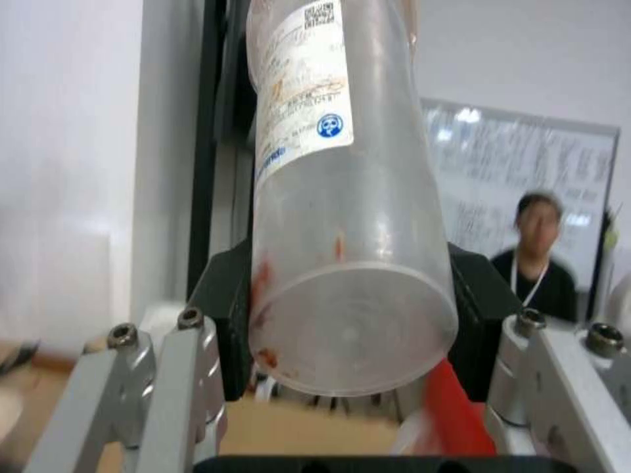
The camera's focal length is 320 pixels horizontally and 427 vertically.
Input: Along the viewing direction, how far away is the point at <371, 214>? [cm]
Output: roughly 8.4 cm
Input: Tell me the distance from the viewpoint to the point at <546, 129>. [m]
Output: roughly 2.118 m
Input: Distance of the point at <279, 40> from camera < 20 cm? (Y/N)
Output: Y
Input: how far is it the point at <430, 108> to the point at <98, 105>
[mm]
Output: roughly 2046 mm
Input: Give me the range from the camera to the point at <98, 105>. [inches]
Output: roughly 24.6 in
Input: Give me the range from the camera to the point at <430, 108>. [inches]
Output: roughly 86.8 in
